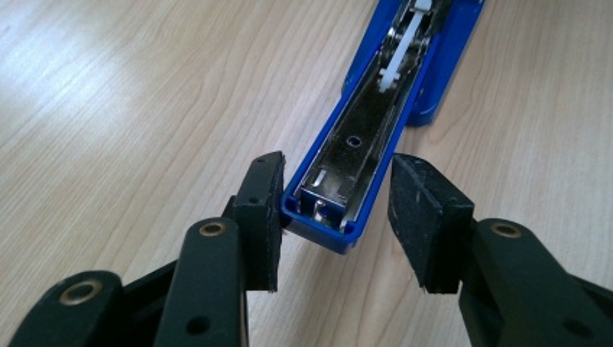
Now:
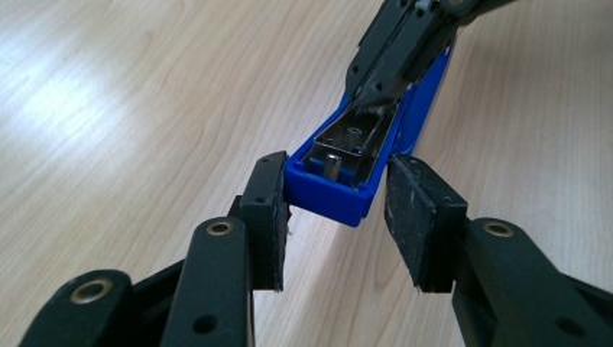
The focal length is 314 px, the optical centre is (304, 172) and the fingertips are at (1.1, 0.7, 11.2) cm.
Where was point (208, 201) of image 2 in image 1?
[209, 161]
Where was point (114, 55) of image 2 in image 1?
[103, 2]
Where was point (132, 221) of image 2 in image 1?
[127, 182]
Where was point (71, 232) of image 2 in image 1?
[63, 192]
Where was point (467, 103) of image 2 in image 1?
[498, 54]
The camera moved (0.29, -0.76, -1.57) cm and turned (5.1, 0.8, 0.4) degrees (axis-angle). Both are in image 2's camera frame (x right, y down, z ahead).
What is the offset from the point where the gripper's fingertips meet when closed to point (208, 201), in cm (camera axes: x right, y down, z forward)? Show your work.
Match in image 1: (209, 161)
Lens distortion: small, but the shift is too small to rely on once the turn is undone
Depth by eye ≈ 17.3 cm
Right of the camera = (x − centre x) × depth / focal length = (208 − 304) × 17.3 / 314 = -5.3 cm
Down from the camera = (y − centre y) × depth / focal length = (201 − 172) × 17.3 / 314 = 1.6 cm
Offset = (right, down, depth) − fingertips = (-5.3, 1.6, 17.3) − (1.1, 0.7, 11.2) = (-6.4, 0.9, 6.1) cm
If I closed now, would that point be between the fingertips? no
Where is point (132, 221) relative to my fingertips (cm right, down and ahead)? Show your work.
Match in image 1: (127, 182)
Lens distortion: small
Without the rotation = (127, 182) rotated by (-5.1, -0.8, -0.4) degrees = (120, 212)
Shift in x = 120 − 132 = -12 px
Pixels from centre = 120 − 304 = -184 px
Depth = (focal length × move right − pixels from centre × move ahead) / shift = (314 × 0.29 − (-184) × (-1.57)) / (-12) = (91.06 − 288.88) / (-12) = -197.82 / (-12) = 16.5 cm
Right of the camera ≈ -9.2 cm
Down from the camera ≈ 2.6 cm
Offset = (right, down, depth) − fingertips = (-9.2, 2.6, 16.5) − (1.1, 0.7, 11.2) = (-10.3, 1.9, 5.3) cm
If I closed now, would that point be between the fingertips? no
